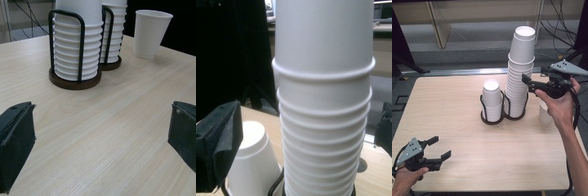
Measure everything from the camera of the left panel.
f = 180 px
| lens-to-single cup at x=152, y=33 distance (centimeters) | 39.6 |
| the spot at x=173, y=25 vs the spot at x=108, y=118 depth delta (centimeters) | 43.4 |
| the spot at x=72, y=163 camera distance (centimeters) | 18.8 |
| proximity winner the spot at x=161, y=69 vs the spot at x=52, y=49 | spot at x=52, y=49 |
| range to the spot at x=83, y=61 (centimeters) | 28.1 |
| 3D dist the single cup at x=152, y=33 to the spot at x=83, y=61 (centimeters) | 20.2 |
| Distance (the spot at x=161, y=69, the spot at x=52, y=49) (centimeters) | 23.2 |
